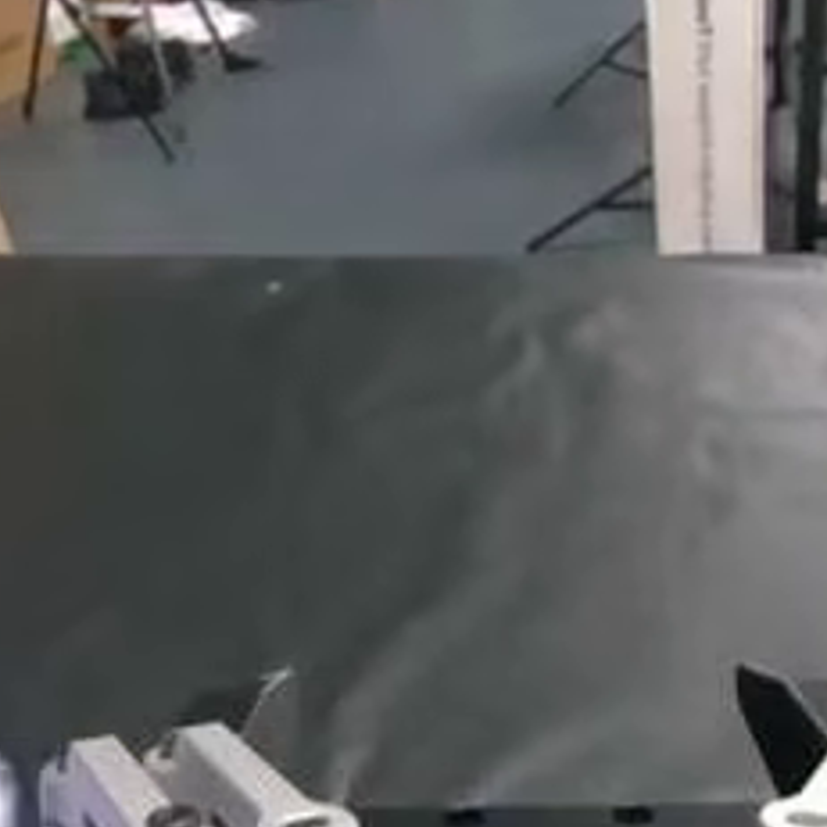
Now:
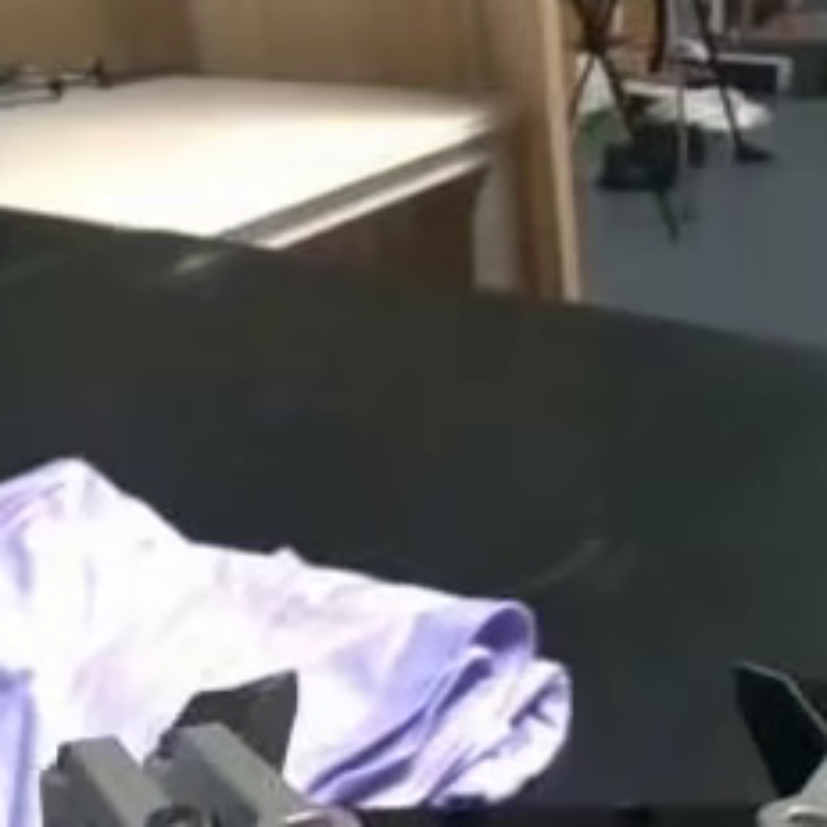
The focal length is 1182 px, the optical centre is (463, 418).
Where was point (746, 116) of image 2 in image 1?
[230, 25]
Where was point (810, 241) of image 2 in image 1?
[306, 143]
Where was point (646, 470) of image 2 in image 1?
out of view
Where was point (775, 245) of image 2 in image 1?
[272, 152]
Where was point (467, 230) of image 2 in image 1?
out of view
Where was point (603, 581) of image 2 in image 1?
out of view
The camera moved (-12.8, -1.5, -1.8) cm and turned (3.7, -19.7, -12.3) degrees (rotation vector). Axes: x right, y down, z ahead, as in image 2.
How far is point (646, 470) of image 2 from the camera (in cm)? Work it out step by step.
Match in image 1: out of view, so can't triangulate
Depth by eye: about 55.0 cm
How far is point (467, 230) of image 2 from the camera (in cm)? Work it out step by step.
Match in image 1: out of view, so can't triangulate
Depth by eye: about 146.1 cm
